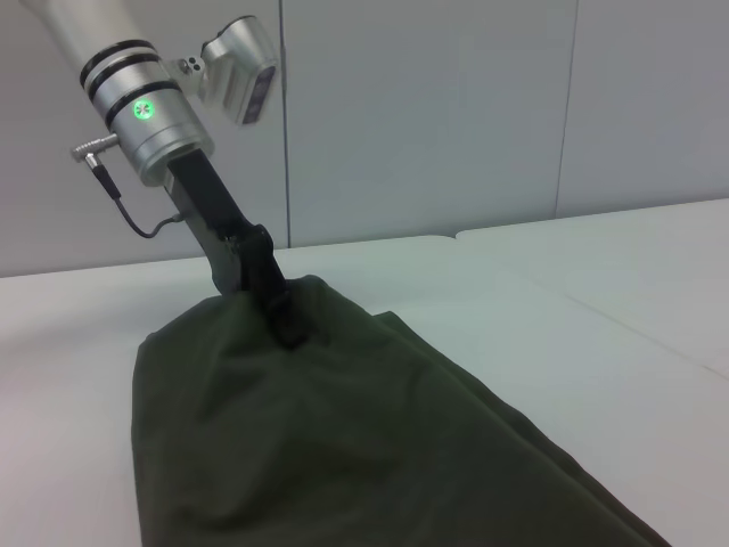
the spot at pixel 398,369 observed depth (centimetres): 47.6
depth of the spot at pixel 666,268 (centimetres): 76.1
the spot at pixel 112,105 distance from viewpoint (centimetres): 46.7
measured depth of the spot at pixel 21,374 (centimetres): 51.6
the spot at pixel 540,136 camera range (centimetres): 92.1
viewer distance to the spot at pixel 578,418 (centimetres): 46.2
the spot at pixel 89,354 distance from the spot at pixel 666,268 (centimetres): 59.0
the spot at pixel 89,354 z-depth (centimetres): 54.7
